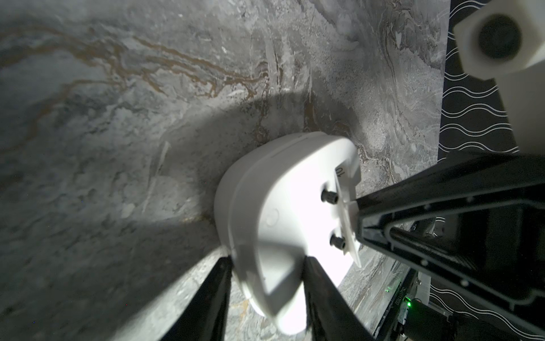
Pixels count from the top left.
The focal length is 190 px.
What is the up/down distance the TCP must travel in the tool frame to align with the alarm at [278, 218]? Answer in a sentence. The vertical component of the alarm at [278, 218]'s offset from the gripper axis, in the wrist image, is 3.4 cm up.
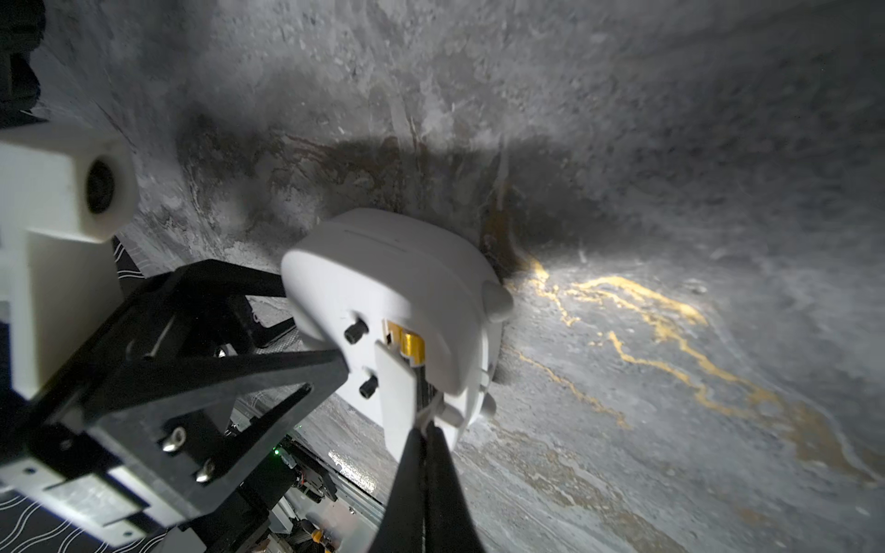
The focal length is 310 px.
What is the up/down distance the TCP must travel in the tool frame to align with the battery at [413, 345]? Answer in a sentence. The vertical component of the battery at [413, 345]'s offset from the gripper axis, in the wrist image, is 2.4 cm up.
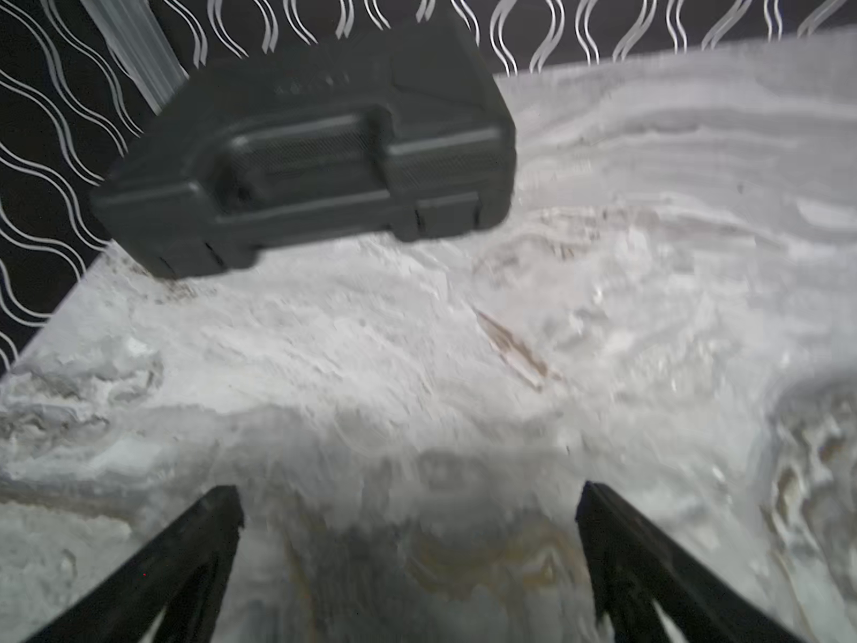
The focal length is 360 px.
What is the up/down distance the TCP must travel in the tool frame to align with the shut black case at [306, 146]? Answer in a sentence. The vertical component of the shut black case at [306, 146]'s offset from the gripper axis, in the wrist image, is 7.1 cm up.
